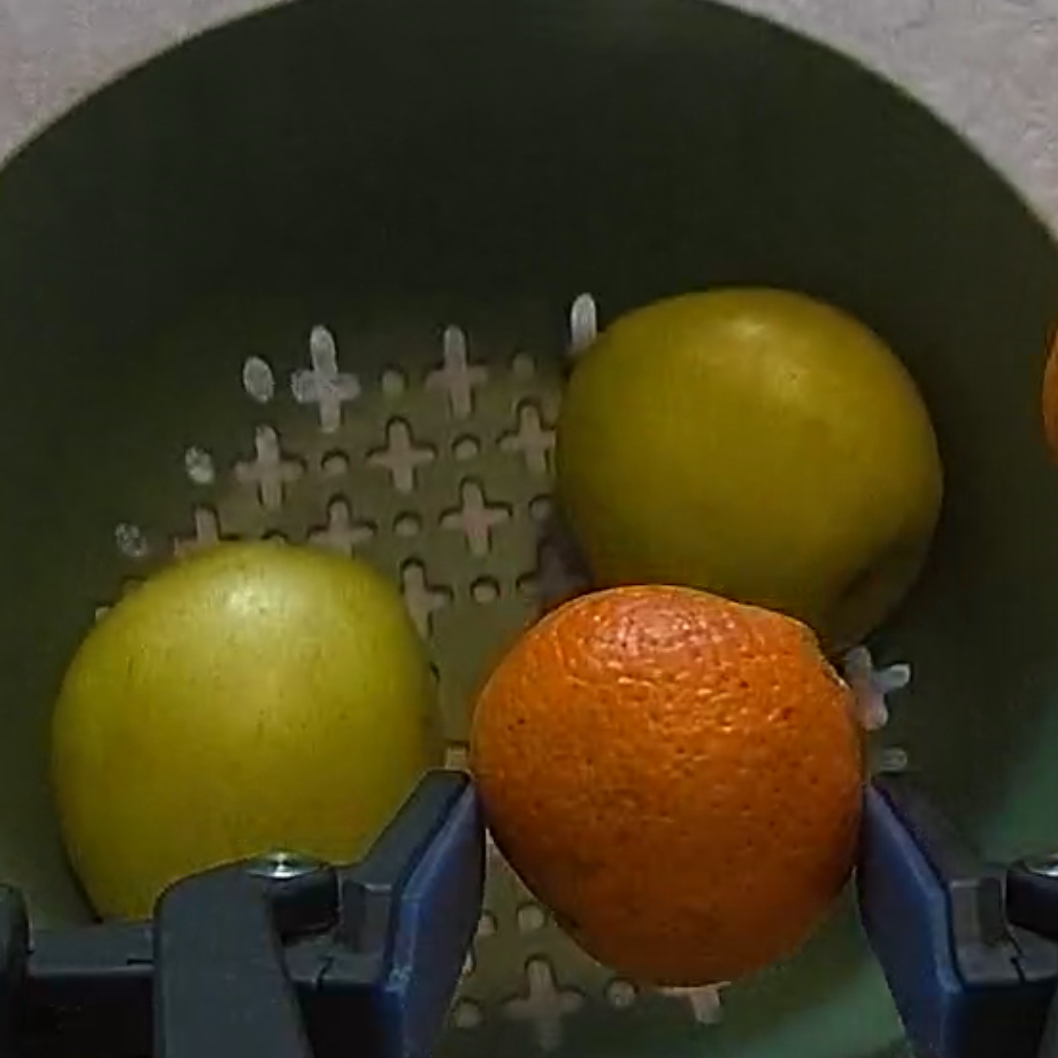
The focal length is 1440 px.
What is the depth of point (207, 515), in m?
0.273
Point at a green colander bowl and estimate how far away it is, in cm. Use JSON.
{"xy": [289, 284], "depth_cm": 27.0}
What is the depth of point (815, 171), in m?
0.247
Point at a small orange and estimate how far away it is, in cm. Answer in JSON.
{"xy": [672, 758], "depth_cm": 14.2}
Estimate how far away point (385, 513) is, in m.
0.277
